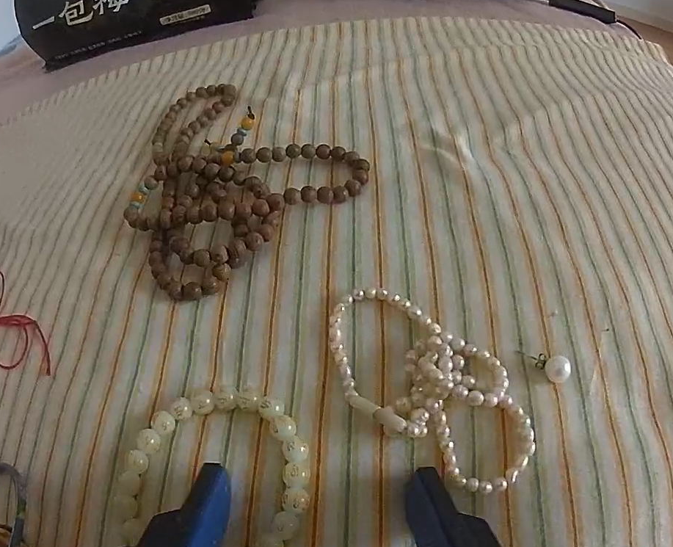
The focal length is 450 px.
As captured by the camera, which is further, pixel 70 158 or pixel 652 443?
pixel 70 158

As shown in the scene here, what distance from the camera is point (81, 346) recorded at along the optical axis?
15.0 cm

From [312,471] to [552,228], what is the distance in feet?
0.415

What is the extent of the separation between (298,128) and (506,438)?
0.166 meters

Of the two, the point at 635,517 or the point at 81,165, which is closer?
the point at 635,517

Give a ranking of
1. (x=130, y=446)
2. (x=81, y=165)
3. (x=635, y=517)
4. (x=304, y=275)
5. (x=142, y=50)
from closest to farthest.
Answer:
(x=635, y=517) < (x=130, y=446) < (x=304, y=275) < (x=81, y=165) < (x=142, y=50)

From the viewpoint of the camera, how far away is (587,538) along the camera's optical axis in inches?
3.76

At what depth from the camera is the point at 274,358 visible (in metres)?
0.140

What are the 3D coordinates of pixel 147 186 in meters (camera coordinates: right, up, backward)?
(-0.084, 0.042, -0.191)

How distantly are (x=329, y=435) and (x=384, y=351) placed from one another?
31mm

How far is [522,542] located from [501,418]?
0.120ft

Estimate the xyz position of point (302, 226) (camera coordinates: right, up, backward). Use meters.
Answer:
(-0.013, 0.018, -0.173)

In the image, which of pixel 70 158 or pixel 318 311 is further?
pixel 70 158

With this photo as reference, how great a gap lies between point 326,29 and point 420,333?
25.1 cm

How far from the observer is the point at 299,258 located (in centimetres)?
16.4

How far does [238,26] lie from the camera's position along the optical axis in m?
0.342

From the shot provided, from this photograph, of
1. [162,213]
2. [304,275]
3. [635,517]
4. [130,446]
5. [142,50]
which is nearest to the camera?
[635,517]

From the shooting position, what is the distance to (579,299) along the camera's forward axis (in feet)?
0.471

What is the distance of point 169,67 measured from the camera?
291 millimetres

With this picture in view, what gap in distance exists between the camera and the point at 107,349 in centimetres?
14.8

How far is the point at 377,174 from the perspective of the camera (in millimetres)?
188

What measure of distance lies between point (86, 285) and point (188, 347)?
0.062 metres

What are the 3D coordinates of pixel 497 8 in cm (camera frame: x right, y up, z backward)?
(14.0, 23.8, -33.0)
